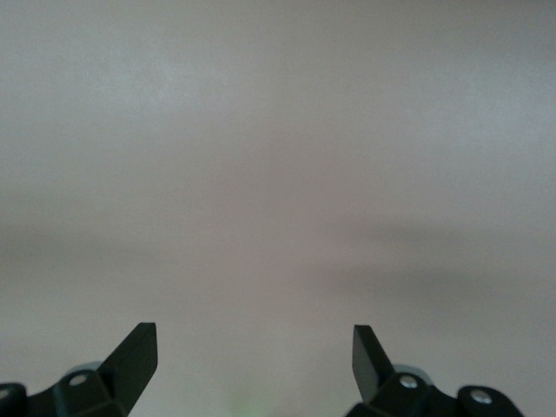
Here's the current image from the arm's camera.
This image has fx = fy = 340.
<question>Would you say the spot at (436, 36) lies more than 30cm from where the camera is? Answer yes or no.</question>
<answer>yes</answer>
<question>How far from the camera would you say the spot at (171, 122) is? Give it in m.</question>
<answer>around 0.531m</answer>
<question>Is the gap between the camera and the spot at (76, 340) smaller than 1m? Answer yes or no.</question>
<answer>yes</answer>
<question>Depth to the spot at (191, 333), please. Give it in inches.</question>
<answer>around 24.0in</answer>
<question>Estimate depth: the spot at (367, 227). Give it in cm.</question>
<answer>around 56.1cm</answer>
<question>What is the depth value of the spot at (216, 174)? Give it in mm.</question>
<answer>around 547mm</answer>
